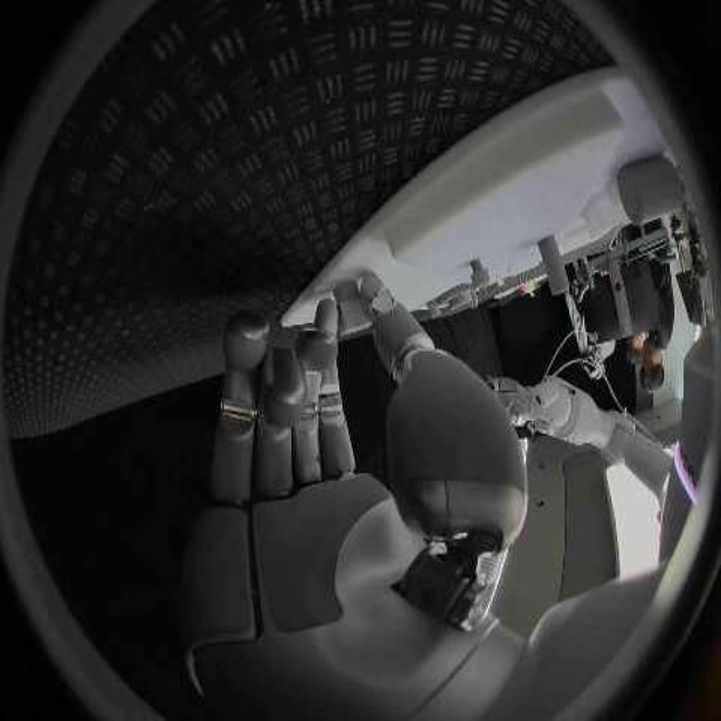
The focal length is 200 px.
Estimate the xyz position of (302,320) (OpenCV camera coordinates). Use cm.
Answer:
(-4.4, -2.6, 16.6)

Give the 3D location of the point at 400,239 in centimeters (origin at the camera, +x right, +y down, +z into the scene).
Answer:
(1.9, -4.0, 7.7)

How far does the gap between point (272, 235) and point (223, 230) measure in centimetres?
2.0

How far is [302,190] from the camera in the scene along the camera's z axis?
57 mm

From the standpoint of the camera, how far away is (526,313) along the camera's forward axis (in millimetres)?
2315

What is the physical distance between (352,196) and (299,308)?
86 mm

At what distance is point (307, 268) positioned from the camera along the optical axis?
0.345 feet

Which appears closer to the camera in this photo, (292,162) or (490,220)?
(292,162)

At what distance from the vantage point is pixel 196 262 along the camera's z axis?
62mm

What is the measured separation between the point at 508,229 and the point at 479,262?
1.29 inches

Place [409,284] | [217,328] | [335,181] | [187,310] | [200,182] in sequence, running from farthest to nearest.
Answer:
[409,284] → [217,328] → [187,310] → [335,181] → [200,182]

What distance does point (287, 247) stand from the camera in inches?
3.22

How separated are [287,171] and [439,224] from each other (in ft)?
0.18

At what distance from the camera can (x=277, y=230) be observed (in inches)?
2.75

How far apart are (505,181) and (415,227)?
37 mm

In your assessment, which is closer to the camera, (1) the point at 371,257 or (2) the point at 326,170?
(2) the point at 326,170

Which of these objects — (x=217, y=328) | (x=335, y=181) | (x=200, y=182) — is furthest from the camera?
(x=217, y=328)

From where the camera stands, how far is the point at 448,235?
0.240ft

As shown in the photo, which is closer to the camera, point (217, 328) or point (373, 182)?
point (373, 182)

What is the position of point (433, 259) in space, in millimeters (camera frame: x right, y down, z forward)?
(40, -41, 94)

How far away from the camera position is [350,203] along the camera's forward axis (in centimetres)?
7.1

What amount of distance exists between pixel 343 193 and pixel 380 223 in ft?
0.07

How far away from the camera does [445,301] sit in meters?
0.27
